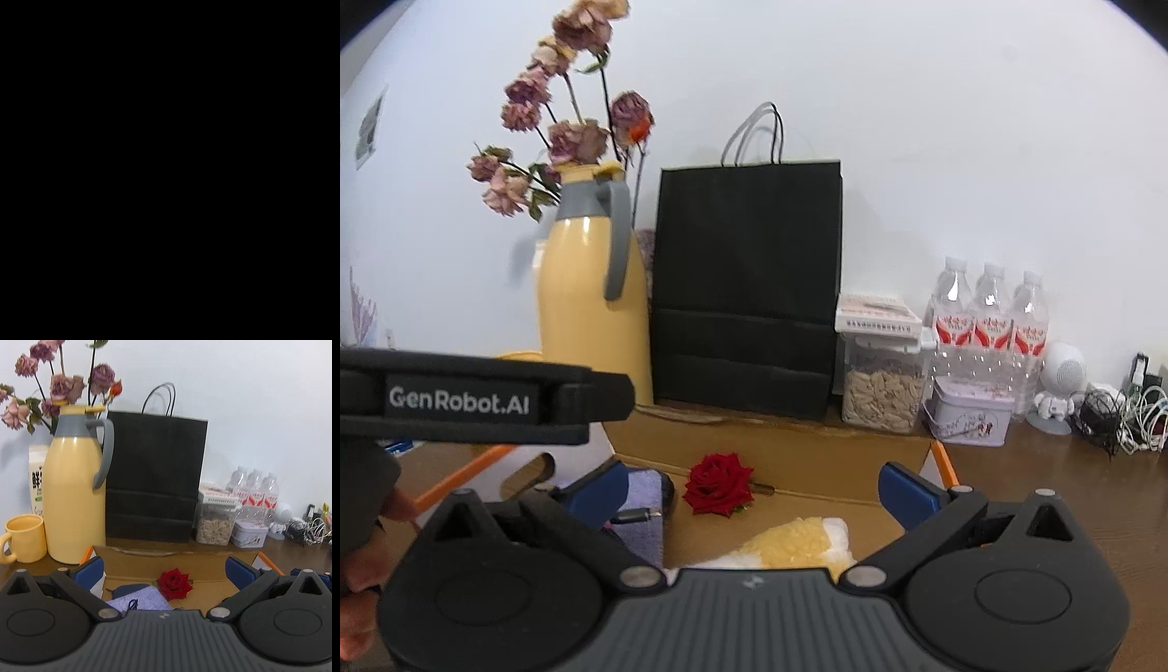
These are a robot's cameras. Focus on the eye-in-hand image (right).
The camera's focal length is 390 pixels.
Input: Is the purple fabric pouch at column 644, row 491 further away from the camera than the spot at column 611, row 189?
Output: nope
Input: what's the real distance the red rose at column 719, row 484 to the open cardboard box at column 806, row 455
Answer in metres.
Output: 0.077 metres
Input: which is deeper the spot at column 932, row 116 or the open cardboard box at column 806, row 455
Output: the spot at column 932, row 116
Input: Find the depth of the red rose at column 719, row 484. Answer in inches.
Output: 11.9 inches
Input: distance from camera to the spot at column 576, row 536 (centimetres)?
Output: 6.5 centimetres
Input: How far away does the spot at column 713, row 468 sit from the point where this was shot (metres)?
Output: 0.313 metres
